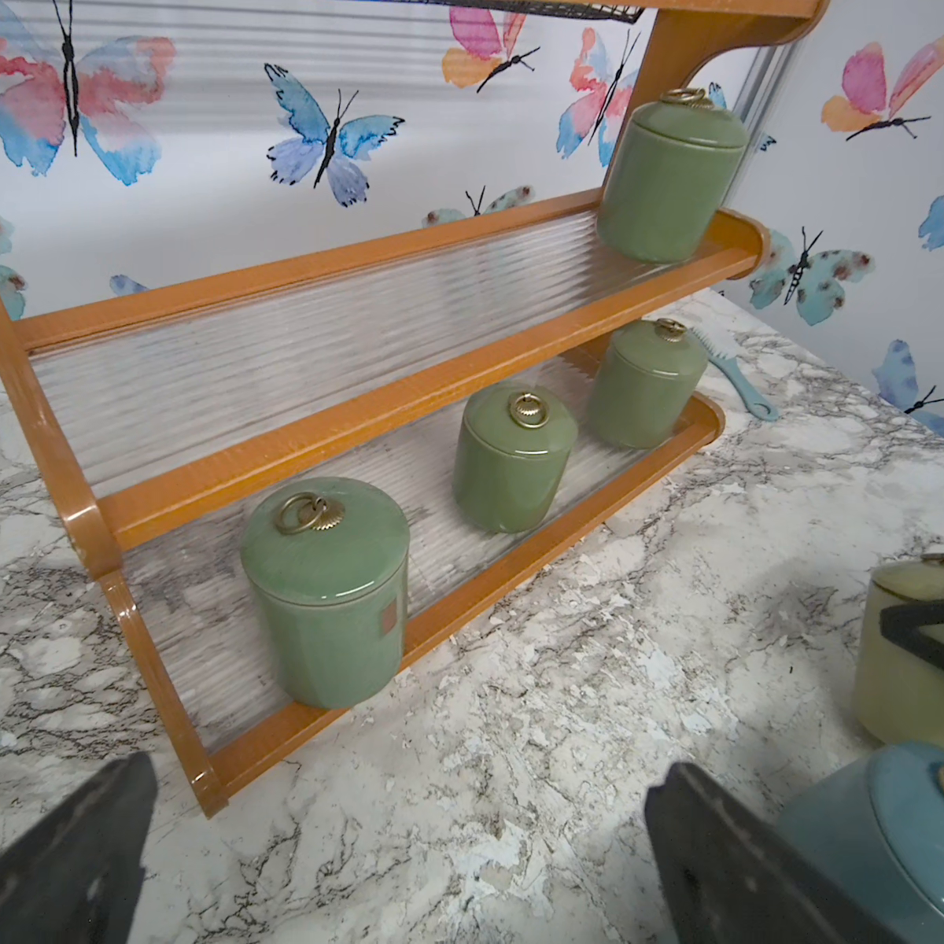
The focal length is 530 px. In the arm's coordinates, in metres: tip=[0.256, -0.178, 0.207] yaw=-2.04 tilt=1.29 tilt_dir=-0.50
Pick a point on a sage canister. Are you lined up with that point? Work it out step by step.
Sage canister: pixel (329, 532)
Going straight down, the gripper lands: below the image
Offset right in the image ≈ -0.023 m
Offset up in the image ≈ 0.124 m
Image right, in the arm's axes = (cos(yaw), sin(yaw)) = (cos(-2.04), sin(-2.04)) = (-0.452, -0.892)
Image up, in the arm's axes = (-sin(yaw), cos(yaw)) = (0.892, -0.452)
Move = offset right × image right + offset up × image up = -0.023 × (-0.452, -0.892) + 0.124 × (0.892, -0.452) = (0.121, -0.036) m
New position = tip + move = (0.256, -0.178) + (0.121, -0.036) = (0.377, -0.214) m
Distance to move = √(0.121² + (-0.036)²) = 0.126 m
Lined up (within 0.02 m)? 0.126 ≥ 0.02, so no
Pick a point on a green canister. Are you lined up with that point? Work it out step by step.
Green canister: pixel (518, 437)
Going straight down, the gripper lands: below the image
Offset right in the image ≈ 0.084 m
Offset up in the image ≈ 0.220 m
Image right, in the arm's axes = (cos(yaw), sin(yaw)) = (cos(-2.04), sin(-2.04)) = (-0.452, -0.892)
Image up, in the arm's axes = (-sin(yaw), cos(yaw)) = (0.892, -0.452)
Move = offset right × image right + offset up × image up = 0.084 × (-0.452, -0.892) + 0.220 × (0.892, -0.452) = (0.158, -0.174) m
New position = tip + move = (0.256, -0.178) + (0.158, -0.174) = (0.414, -0.352) m
Distance to move = √(0.158² + (-0.174)²) = 0.235 m
Lined up (within 0.02 m)? 0.235 ≥ 0.02, so no
